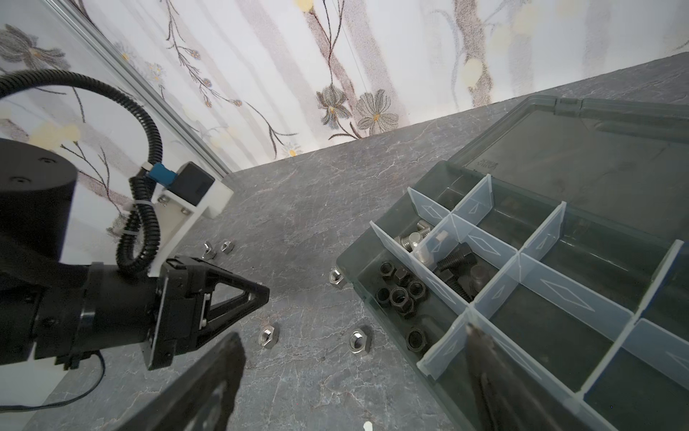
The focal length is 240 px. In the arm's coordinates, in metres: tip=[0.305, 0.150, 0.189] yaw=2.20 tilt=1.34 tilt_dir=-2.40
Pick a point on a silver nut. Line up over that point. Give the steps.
Silver nut: pixel (360, 342)
Where the gripper would land: (448, 427)
Error right in the picture ≈ -0.076 m
Error up in the picture ≈ 0.076 m
Picture right, in the arm's axes = (cos(yaw), sin(yaw)) = (cos(2.20), sin(2.20)) = (-0.589, 0.808)
Picture up, in the arm's axes = (-sin(yaw), cos(yaw)) = (-0.808, -0.589)
Move = error right × picture right + error up × picture up = -0.076 × (-0.589, 0.808) + 0.076 × (-0.808, -0.589) = (-0.017, -0.106) m
Goal = tip + move = (0.305, 0.150) + (-0.017, -0.106) = (0.288, 0.044) m
Length of the move = √((-0.017)² + (-0.106)²) = 0.107 m
Lined up to begin with (within 0.02 m)? 0.107 ≥ 0.02, so no
